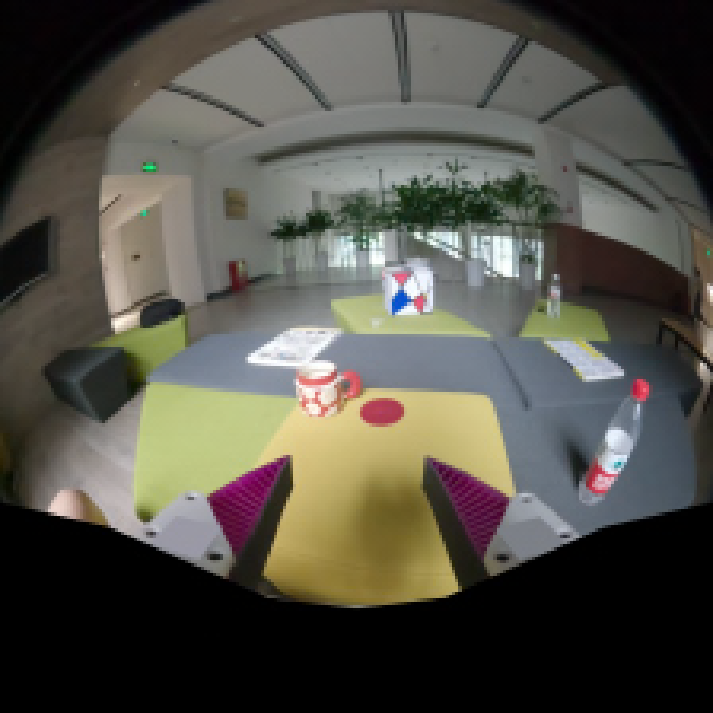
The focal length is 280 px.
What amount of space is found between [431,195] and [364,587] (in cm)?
413.8

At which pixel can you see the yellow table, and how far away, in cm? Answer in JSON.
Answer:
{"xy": [358, 526], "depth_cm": 32.3}

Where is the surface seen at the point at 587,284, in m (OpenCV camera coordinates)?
(4.126, -1.267, 3.534)

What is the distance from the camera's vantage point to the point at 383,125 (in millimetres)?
3664

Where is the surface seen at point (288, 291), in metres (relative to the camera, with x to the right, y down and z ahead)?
(-1.149, -1.073, 4.470)

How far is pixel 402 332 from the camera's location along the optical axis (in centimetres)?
108.5

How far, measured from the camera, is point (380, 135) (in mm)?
4294

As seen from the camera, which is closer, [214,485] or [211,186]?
[214,485]

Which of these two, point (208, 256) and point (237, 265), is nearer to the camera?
point (208, 256)

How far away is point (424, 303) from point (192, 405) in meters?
1.050

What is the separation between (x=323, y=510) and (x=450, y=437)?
0.838 feet

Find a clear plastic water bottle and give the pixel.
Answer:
(615, 447)

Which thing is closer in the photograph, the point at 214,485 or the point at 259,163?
the point at 214,485

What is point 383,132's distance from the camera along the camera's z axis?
4.146 m

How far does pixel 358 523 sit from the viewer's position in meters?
0.328

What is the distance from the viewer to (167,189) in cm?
352.5

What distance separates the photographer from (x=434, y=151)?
4.861 meters

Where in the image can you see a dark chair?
[90, 383]

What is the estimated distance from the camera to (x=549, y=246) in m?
3.628

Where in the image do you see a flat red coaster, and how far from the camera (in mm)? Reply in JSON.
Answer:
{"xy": [383, 412], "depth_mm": 547}

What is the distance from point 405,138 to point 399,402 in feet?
19.993
